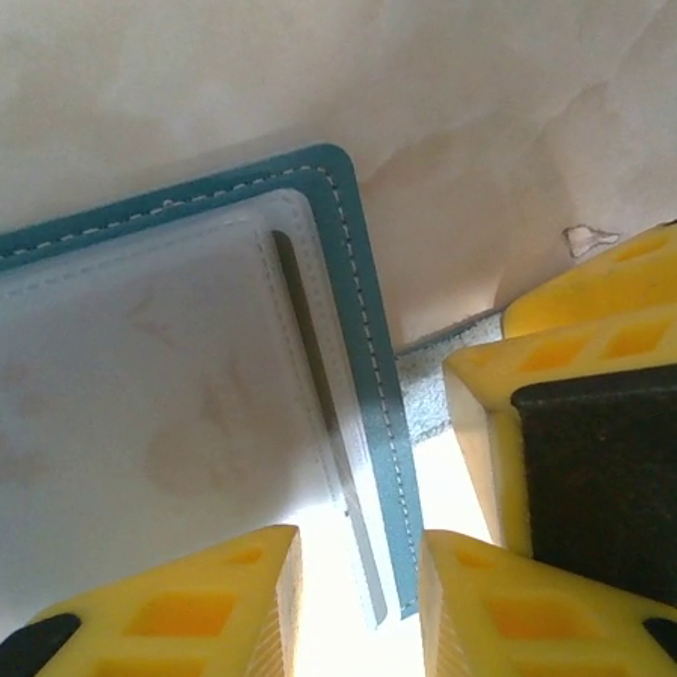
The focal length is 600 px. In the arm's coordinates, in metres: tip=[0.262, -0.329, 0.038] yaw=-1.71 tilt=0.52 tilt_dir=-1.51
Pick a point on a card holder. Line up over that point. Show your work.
Card holder: pixel (373, 395)
Where the gripper would land: (314, 498)
Offset right in the picture ≈ 0.014 m
Offset up in the picture ≈ 0.018 m
Picture right, in the arm's axes = (cos(yaw), sin(yaw)) = (cos(-1.71), sin(-1.71)) = (-0.139, -0.990)
Picture up, in the arm's axes = (-sin(yaw), cos(yaw)) = (0.990, -0.139)
Move = offset right × picture right + offset up × picture up = 0.014 × (-0.139, -0.990) + 0.018 × (0.990, -0.139) = (0.016, -0.016) m
Goal = tip + move = (0.262, -0.329) + (0.016, -0.016) = (0.278, -0.345) m
Length of the move = √(0.016² + (-0.016)²) = 0.023 m
Lined up before the move (within 0.02 m)? 0.023 ≥ 0.02, so no
